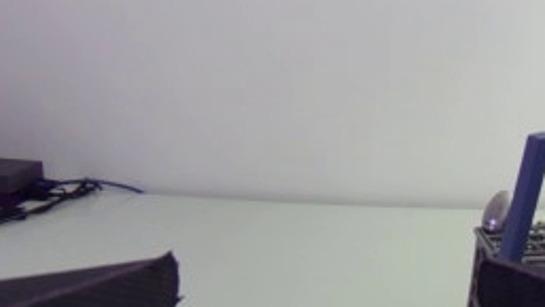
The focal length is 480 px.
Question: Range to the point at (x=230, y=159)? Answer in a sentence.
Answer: The depth is 0.806 m.

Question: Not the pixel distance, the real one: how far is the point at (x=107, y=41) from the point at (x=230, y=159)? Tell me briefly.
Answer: Straight line: 0.298 m.

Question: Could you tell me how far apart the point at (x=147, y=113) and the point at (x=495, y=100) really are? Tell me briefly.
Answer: 0.588 m

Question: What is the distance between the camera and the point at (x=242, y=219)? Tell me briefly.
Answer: Roughly 0.716 m.

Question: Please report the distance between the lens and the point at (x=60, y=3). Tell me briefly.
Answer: Looks like 0.776 m.

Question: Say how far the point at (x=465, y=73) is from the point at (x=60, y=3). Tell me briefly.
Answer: roughly 0.713 m

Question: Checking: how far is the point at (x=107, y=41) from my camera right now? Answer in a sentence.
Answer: The point at (x=107, y=41) sits about 0.783 m away.

